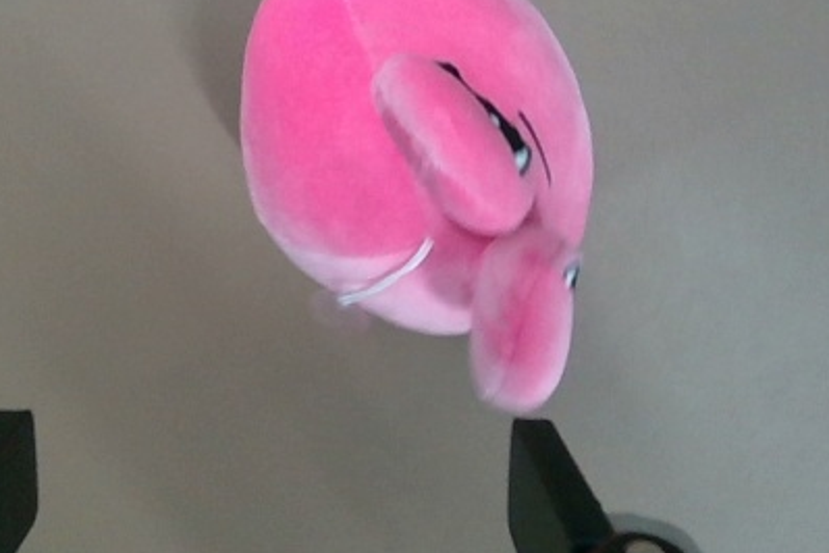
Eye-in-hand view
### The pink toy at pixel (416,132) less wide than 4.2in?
No.

